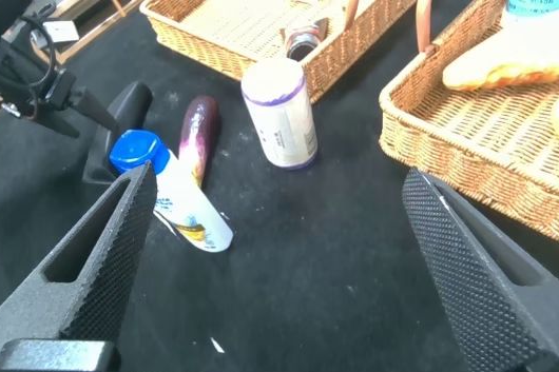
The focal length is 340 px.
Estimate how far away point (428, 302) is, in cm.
29.0
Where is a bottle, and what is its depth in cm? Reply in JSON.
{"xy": [185, 207], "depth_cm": 30.6}
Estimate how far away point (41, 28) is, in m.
0.41
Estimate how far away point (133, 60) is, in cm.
65.8
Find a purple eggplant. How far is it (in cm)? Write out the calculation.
Position in the image: (200, 120)
Edges: (182, 135), (215, 144)
Span in the image = √((215 - 182)² + (144 - 135)²) = 34 px
Real span ≈ 4.5 cm
Distance = focal length × real span / span in the image = 340 × 4.5 / 34 = 45.0 cm
